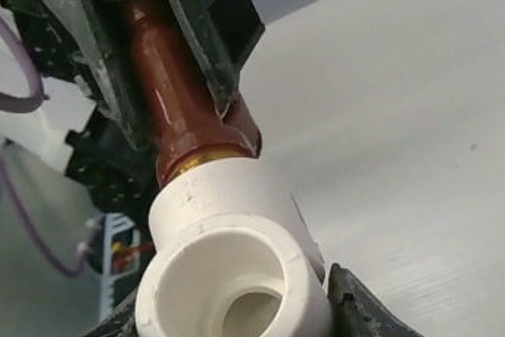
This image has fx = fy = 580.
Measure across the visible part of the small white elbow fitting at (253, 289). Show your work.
Real span: about 4.0 cm
Edges: (139, 289), (323, 289)
Apparent span = 323 - 139 = 184 px
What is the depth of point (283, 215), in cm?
14.3
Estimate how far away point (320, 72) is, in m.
0.620
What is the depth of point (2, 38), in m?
0.359
